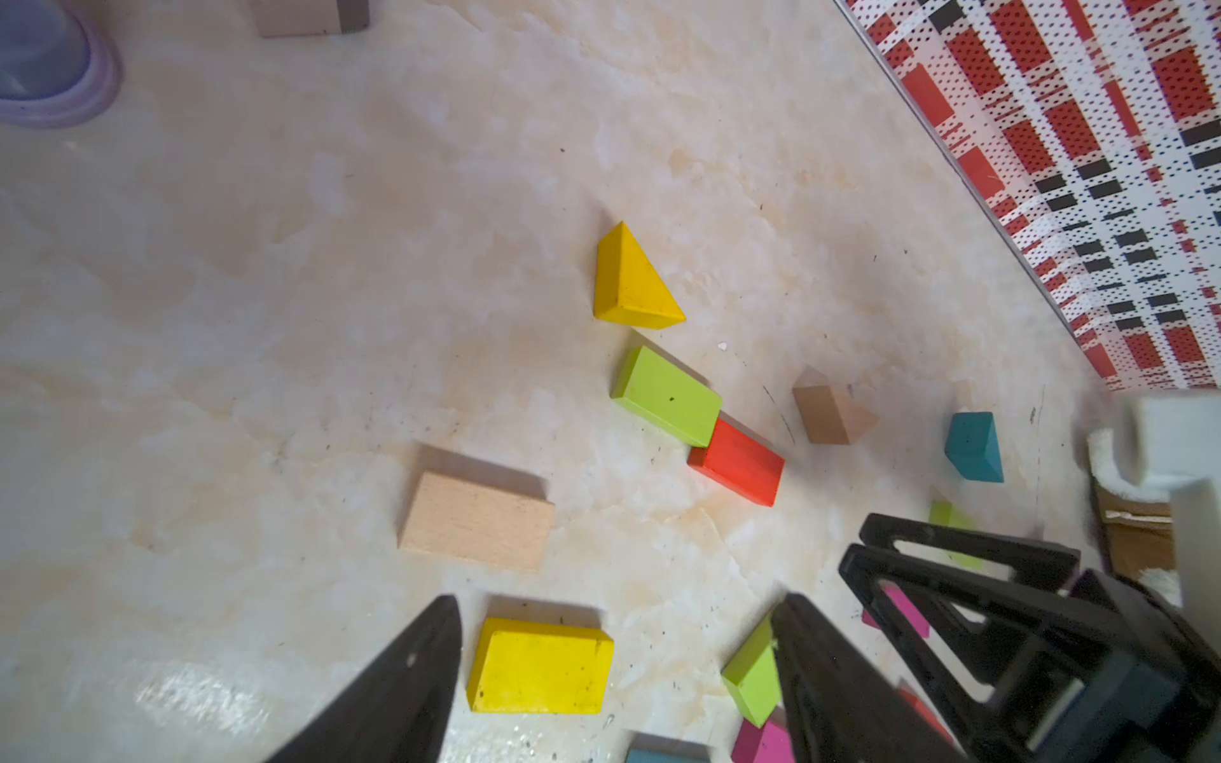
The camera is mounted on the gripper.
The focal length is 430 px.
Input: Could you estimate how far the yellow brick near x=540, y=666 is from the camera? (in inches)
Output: ~7.4 inches
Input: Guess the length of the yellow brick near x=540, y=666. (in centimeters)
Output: ~6.2 centimeters
